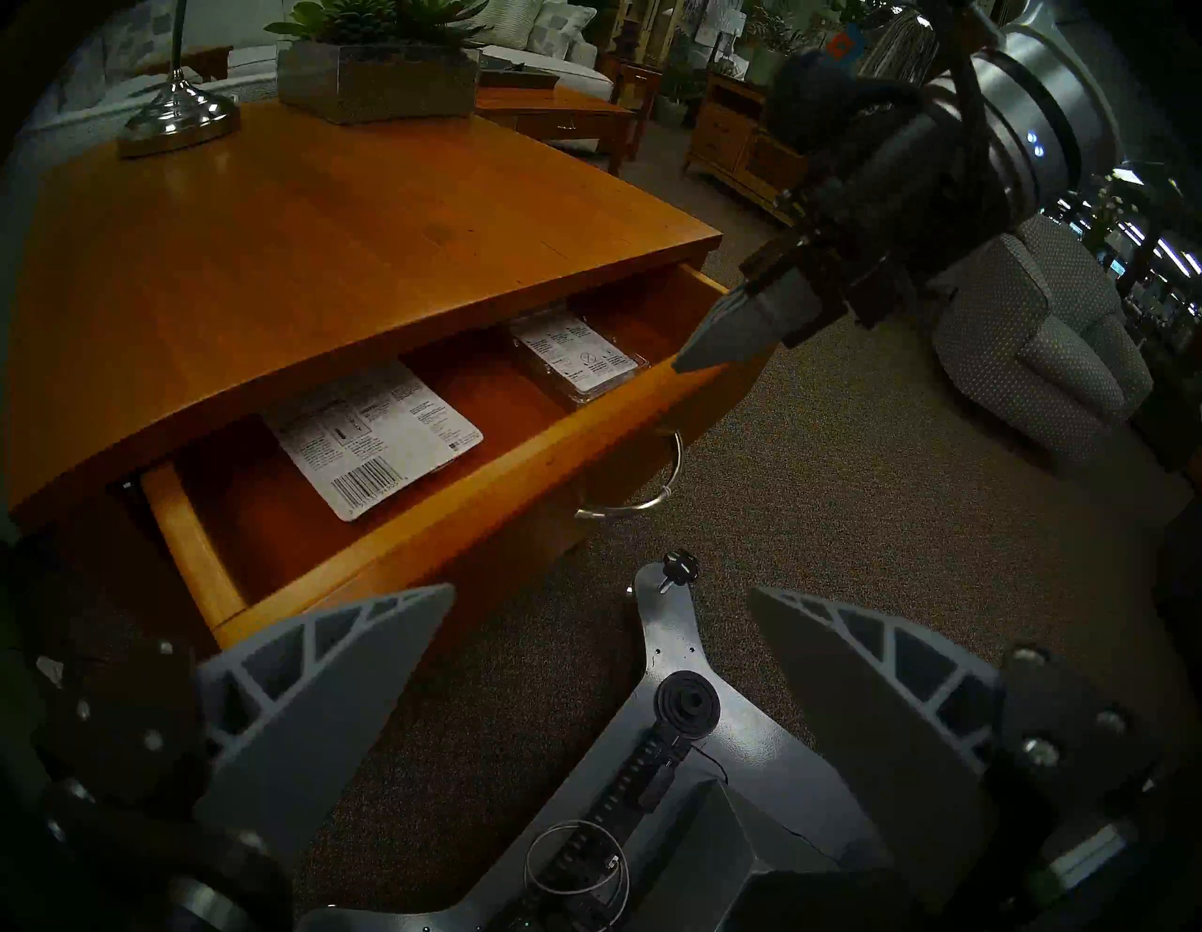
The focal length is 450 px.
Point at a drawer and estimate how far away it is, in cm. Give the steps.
Location: (720, 137)
Edge pixels: (707, 159), (731, 110)
Span in pixels = sqrt((731 - 707)^2 + (159 - 110)^2) = 55 px
Real span ≈ 34.4 cm
Distance from the camera = focal length * real span / span in pixels = 450 * 34.4 / 55 = 281.5 cm
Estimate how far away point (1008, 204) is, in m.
0.15
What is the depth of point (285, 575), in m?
0.22
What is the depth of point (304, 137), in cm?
39.3
